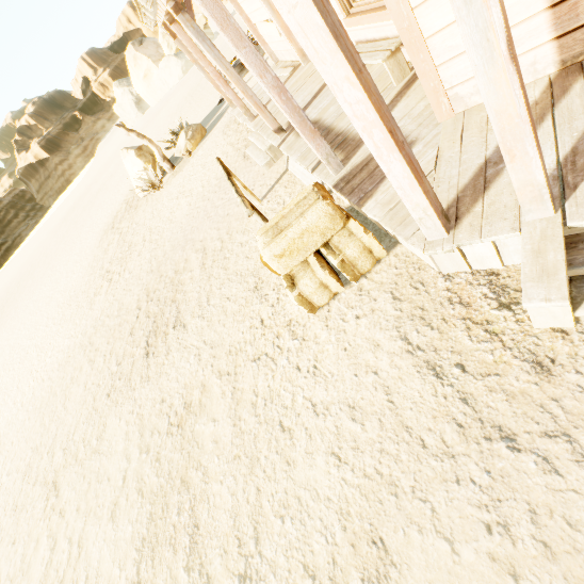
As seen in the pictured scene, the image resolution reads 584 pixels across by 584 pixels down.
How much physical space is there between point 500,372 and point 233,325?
348 centimetres

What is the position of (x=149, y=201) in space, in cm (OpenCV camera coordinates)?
(-551, -351, 1343)

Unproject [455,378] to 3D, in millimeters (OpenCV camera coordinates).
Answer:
(1262, 666, 2588)

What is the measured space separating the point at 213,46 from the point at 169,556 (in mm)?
6870

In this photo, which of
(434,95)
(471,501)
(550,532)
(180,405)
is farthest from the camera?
(180,405)

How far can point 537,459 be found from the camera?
2033mm

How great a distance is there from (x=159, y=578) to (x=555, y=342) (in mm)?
4159

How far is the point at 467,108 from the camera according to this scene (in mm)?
3445

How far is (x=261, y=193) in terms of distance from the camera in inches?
271

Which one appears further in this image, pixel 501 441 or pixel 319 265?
pixel 319 265

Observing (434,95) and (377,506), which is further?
(434,95)

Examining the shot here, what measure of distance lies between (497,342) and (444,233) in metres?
0.94

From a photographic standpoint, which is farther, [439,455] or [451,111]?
[451,111]

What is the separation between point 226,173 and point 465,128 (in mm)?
3597

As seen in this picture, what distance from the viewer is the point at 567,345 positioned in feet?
7.30

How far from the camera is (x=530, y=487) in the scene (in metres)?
1.99

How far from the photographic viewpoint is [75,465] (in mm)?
5875

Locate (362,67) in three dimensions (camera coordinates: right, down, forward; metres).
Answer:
(0.42, -1.32, 1.97)

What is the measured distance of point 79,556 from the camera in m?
4.48

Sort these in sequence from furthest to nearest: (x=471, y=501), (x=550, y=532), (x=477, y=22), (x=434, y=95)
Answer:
1. (x=434, y=95)
2. (x=471, y=501)
3. (x=550, y=532)
4. (x=477, y=22)

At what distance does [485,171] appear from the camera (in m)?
2.89

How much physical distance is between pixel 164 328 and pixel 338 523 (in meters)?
4.82

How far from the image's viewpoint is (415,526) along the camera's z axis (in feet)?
7.45
